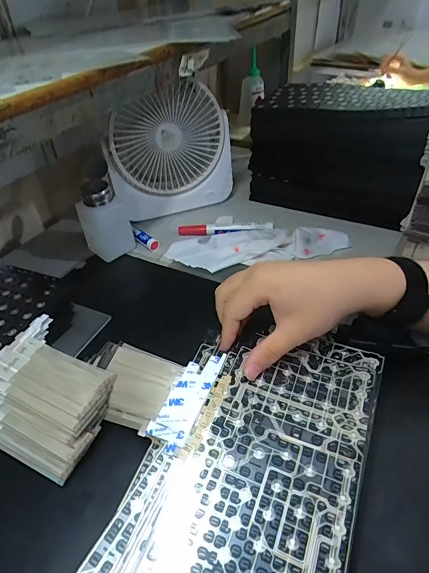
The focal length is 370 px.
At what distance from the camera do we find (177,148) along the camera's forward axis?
0.540 meters

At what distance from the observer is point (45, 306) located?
15.96 inches

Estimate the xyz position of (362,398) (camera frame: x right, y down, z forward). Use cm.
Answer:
(12.2, 9.3, 30.4)

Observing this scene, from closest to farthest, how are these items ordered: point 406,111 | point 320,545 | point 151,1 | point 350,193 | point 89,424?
point 320,545
point 89,424
point 406,111
point 350,193
point 151,1

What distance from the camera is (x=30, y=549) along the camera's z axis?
0.269 metres

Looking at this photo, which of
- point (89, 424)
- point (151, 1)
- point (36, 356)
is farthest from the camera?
point (151, 1)

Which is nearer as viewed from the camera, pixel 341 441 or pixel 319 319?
pixel 341 441

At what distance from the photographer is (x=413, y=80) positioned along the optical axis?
1222 mm

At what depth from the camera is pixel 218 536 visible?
24.0 centimetres

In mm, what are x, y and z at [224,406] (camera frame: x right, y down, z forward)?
(8, 99, 304)

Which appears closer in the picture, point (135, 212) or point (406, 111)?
point (406, 111)

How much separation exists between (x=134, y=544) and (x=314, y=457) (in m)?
0.137

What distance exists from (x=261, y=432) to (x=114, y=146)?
0.424 m

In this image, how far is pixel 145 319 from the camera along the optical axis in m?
0.565

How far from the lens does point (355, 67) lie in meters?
1.448

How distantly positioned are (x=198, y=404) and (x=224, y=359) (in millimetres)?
49

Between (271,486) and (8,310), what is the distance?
0.323 metres

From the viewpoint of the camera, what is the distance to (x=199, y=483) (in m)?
0.264

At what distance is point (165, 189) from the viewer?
0.579m

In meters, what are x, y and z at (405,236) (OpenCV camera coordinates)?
(0.220, -0.058, 0.423)

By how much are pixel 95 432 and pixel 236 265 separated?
0.274 metres

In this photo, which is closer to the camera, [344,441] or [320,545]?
[320,545]

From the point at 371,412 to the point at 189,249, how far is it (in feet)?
1.060
